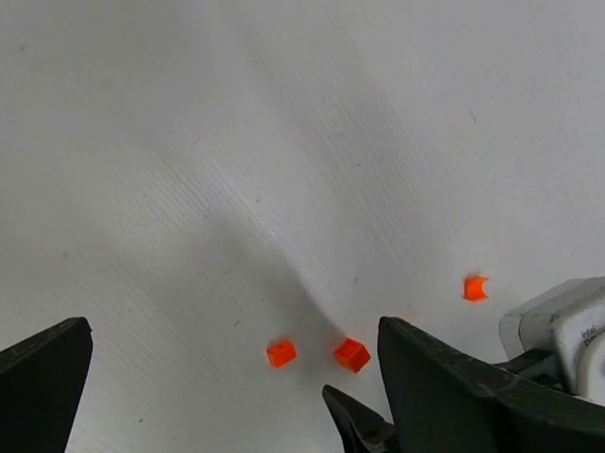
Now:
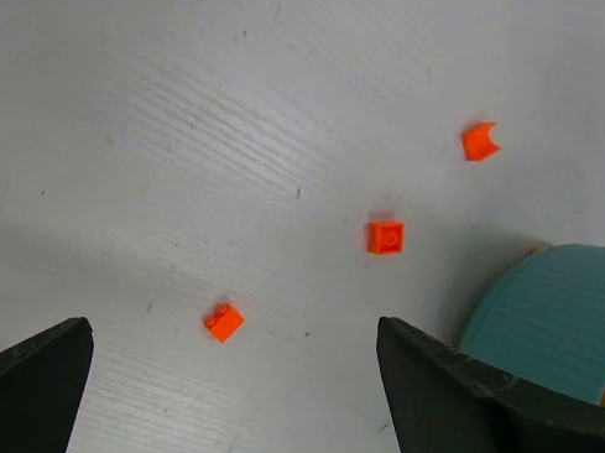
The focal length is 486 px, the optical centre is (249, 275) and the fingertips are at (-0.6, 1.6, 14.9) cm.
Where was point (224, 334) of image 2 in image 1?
[279, 362]
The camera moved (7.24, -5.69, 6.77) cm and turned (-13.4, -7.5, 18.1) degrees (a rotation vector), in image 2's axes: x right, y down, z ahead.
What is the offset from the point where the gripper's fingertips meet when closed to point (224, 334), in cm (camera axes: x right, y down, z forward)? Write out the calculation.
Same point in image 1: (279, 362)
Lens distortion: small
With the camera's turn undone = (279, 362) rotated by (13.4, 7.5, -18.1) degrees = (350, 226)
Parallax in x = 350 - 224 = 126 px
Pixels from centre = 350 - 249 = 101 px
Depth = (focal length * move right - pixels from centre * move ahead) / parallax = (486 * 7.24 - 101 * 6.77) / 126 = (3518.64 - 683.77) / 126 = 2834.87 / 126 = 22.5 cm
Right of the camera = (x - centre x) * depth / focal length = (224 - 249) * 22.5 / 486 = -1.2 cm
Down from the camera = (y - centre y) * depth / focal length = (334 - 275) * 22.5 / 486 = 2.7 cm
Offset = (right, down, depth) - fingertips = (-1.2, 2.7, 22.5) - (-0.6, 1.6, 14.9) = (-0.6, 1.1, 7.6) cm
Between the fingers? no
